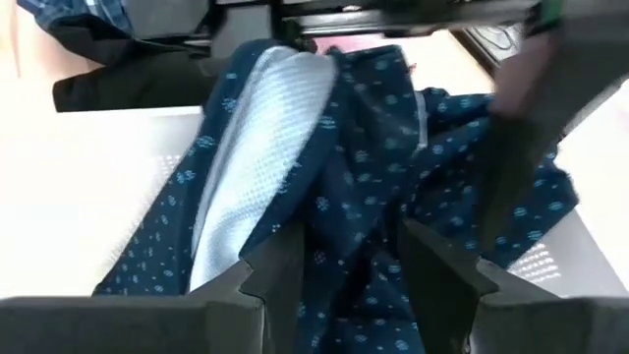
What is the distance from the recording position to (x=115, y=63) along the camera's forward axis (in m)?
0.29

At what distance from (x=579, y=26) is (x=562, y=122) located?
1.04 inches

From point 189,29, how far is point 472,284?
0.370ft

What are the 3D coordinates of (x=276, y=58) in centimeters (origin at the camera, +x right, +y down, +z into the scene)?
(-1.4, -4.0, 10.4)

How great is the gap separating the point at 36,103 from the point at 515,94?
1.541 feet

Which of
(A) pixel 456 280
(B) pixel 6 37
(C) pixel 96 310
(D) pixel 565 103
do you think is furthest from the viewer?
(B) pixel 6 37

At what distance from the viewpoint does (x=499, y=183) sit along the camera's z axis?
0.358 ft

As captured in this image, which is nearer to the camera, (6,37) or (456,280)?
(456,280)

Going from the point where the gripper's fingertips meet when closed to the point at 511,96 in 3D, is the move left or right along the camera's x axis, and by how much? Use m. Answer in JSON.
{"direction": "right", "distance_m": 0.056}

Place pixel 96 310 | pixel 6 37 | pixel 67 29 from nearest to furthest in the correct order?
pixel 96 310, pixel 67 29, pixel 6 37

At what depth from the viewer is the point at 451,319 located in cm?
7.0

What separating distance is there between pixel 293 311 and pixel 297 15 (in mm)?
94

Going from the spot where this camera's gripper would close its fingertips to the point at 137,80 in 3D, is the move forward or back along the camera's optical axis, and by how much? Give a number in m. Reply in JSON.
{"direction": "forward", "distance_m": 0.187}

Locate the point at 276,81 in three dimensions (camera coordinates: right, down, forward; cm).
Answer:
(-1.4, -3.3, 10.6)

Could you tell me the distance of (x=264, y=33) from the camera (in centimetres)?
10.5

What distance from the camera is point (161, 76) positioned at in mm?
305

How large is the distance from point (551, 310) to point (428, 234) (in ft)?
0.15

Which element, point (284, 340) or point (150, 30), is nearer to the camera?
point (284, 340)

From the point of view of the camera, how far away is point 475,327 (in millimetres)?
61

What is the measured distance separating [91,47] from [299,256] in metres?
0.30

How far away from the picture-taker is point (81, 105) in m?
0.29

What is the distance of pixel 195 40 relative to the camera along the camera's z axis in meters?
0.12

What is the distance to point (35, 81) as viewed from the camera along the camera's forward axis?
37.6 cm

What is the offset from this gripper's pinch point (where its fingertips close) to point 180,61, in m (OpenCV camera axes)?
(-0.148, -0.135, 0.205)

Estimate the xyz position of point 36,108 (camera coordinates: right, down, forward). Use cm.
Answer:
(-32.1, -8.1, 36.0)

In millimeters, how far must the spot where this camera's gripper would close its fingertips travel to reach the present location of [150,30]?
99

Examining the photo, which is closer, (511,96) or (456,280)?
(456,280)
